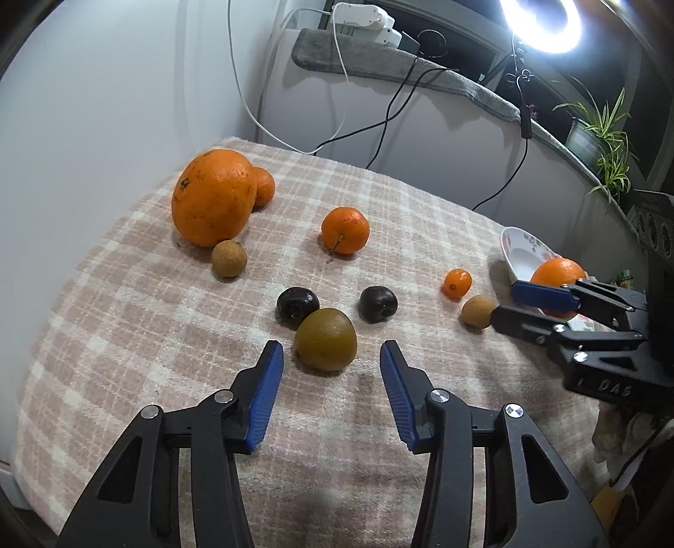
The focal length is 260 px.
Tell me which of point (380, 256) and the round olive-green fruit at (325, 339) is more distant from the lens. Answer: Between point (380, 256) and the round olive-green fruit at (325, 339), the object deeper in the scene is point (380, 256).
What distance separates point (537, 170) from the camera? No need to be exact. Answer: The estimated depth of point (537, 170) from the camera is 39 centimeters.
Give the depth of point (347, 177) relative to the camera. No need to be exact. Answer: Seen from the camera, point (347, 177) lies at a depth of 30 centimeters.
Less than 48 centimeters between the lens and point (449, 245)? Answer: yep
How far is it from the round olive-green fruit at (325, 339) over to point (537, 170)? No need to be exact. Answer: Point (537, 170) lies at a distance from the round olive-green fruit at (325, 339) of about 59 centimeters.
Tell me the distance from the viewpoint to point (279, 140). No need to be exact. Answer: Looking through the camera, point (279, 140) is about 46 centimeters away.
